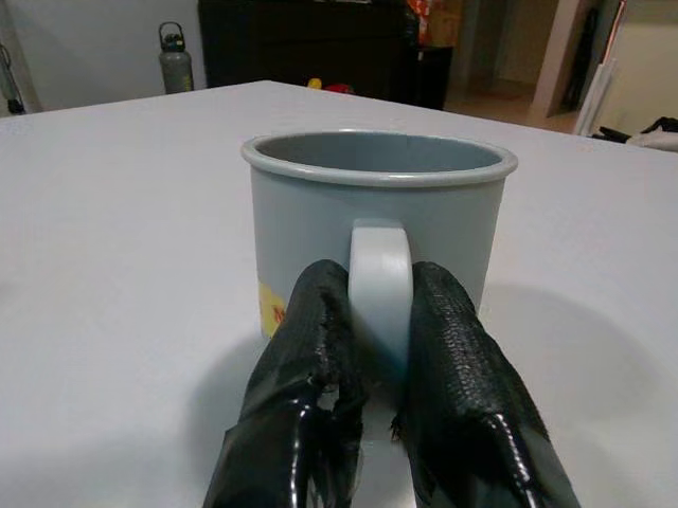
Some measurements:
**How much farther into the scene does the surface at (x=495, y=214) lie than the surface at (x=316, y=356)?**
roughly 6.6cm

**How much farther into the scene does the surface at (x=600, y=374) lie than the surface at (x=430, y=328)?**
roughly 10.9cm

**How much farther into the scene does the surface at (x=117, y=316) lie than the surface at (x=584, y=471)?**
roughly 6.3cm

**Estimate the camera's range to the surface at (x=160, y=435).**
roughly 14.9cm

